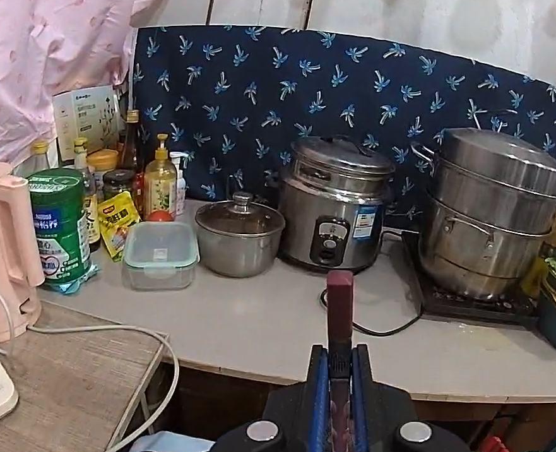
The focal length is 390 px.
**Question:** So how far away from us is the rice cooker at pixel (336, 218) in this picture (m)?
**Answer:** 0.778

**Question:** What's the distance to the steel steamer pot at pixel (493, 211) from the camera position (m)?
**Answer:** 0.634

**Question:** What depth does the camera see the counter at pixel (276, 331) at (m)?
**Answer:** 0.650

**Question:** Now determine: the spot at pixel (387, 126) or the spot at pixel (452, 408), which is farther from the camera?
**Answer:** spot at pixel (387, 126)

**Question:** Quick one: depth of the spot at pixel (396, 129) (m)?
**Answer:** 0.967

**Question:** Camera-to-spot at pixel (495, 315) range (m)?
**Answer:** 0.700

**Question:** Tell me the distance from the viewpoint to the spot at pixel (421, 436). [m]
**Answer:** 0.068

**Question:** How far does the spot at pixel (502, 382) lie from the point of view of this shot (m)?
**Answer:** 0.553

